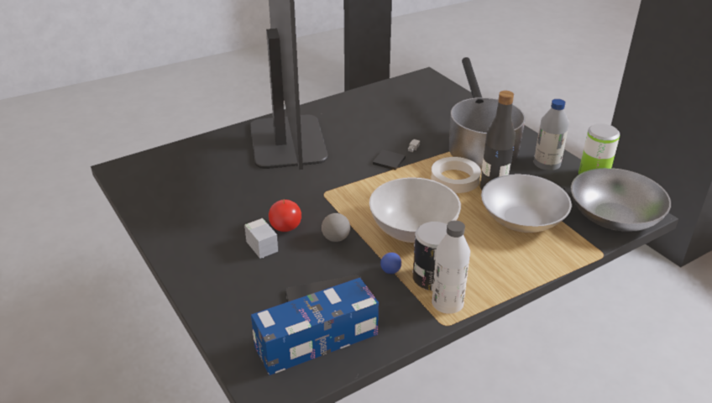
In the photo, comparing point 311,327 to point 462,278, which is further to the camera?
point 462,278

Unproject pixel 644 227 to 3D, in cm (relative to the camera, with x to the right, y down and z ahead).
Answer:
(56.8, 5.2, 140.9)

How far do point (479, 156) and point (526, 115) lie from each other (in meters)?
2.137

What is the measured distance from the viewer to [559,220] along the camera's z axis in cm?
140.3

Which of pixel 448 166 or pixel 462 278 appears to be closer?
pixel 462 278

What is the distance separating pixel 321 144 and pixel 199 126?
199.1 centimetres

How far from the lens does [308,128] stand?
1771mm

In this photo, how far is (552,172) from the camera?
163.0 centimetres

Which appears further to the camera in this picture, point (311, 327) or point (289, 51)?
point (289, 51)

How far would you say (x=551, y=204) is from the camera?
149.8cm

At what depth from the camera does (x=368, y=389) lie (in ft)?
7.354

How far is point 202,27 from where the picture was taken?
4.108 metres

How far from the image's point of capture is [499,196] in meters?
1.521

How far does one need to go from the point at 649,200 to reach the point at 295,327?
828 millimetres

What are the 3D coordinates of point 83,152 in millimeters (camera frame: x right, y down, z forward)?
(-1280, -231, 3361)

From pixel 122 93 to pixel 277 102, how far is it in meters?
2.471

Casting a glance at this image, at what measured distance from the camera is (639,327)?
2.457 metres
